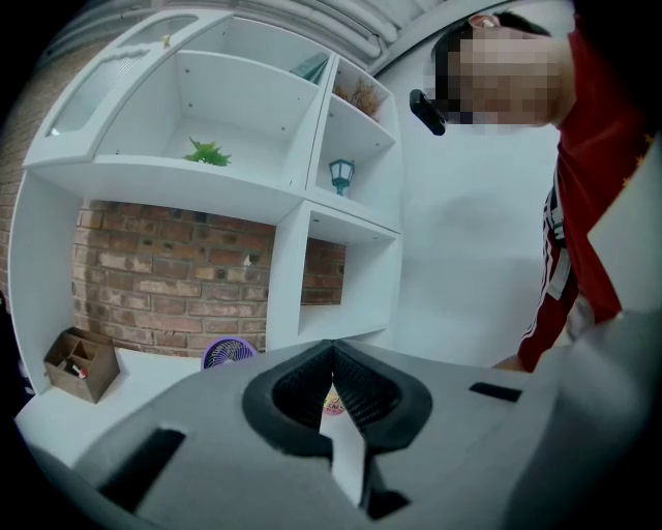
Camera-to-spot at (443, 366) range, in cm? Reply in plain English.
I'd say 6.0 centimeters.
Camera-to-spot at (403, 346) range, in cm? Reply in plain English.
I'd say 55.0 centimeters.
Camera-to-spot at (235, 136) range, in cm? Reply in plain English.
I'd say 37.5 centimeters.
